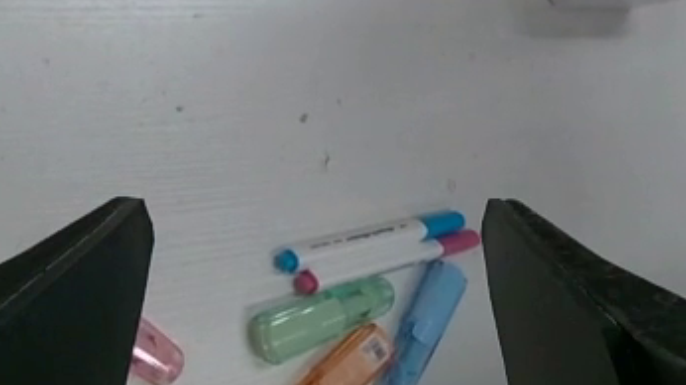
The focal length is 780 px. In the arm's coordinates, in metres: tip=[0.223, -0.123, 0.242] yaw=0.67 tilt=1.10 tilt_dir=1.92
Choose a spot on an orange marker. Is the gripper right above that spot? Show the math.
Orange marker: pixel (345, 372)
Going straight down, the gripper lands at: (59, 222)
Error right in the image: about 0.146 m
Error up in the image: about -0.078 m
Image right, in the arm's axes = (cos(yaw), sin(yaw)) = (cos(0.67), sin(0.67)) = (0.784, 0.621)
Image up, in the arm's axes = (-sin(yaw), cos(yaw)) = (-0.621, 0.784)
Move = error right * image right + error up * image up = 0.146 * (0.784, 0.621) + (-0.078) * (-0.621, 0.784) = (0.163, 0.030) m
Target = tip + move = (0.223, -0.123) + (0.163, 0.030) = (0.386, -0.093) m
Length of the move = sqrt(0.163^2 + 0.030^2) = 0.166 m
Lined up (within 0.02 m)? 0.166 >= 0.02, so no
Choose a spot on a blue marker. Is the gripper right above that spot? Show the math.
Blue marker: pixel (439, 296)
Going straight down, the gripper lands at: (59, 222)
Error right in the image: about 0.208 m
Error up in the image: about -0.044 m
Image right, in the arm's axes = (cos(yaw), sin(yaw)) = (cos(0.67), sin(0.67)) = (0.784, 0.621)
Image up, in the arm's axes = (-sin(yaw), cos(yaw)) = (-0.621, 0.784)
Move = error right * image right + error up * image up = 0.208 * (0.784, 0.621) + (-0.044) * (-0.621, 0.784) = (0.190, 0.095) m
Target = tip + move = (0.223, -0.123) + (0.190, 0.095) = (0.413, -0.028) m
Length of the move = sqrt(0.190^2 + 0.095^2) = 0.212 m
Lined up (within 0.02 m)? 0.212 >= 0.02, so no
